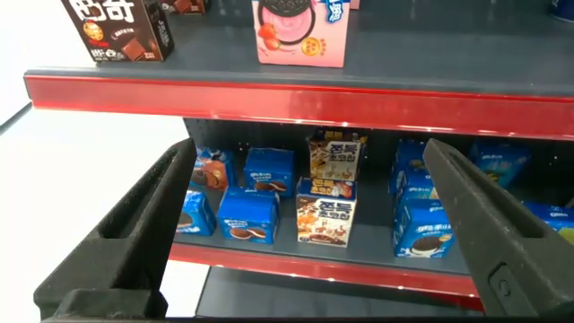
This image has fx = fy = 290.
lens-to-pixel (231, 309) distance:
854 millimetres.
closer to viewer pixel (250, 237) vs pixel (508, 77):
Pixel (508, 77).
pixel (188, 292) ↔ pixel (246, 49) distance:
758 millimetres.
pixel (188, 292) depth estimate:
856 millimetres.
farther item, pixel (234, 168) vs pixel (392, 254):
Pixel (234, 168).
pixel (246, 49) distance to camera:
355 millimetres.
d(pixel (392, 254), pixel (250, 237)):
285 millimetres.
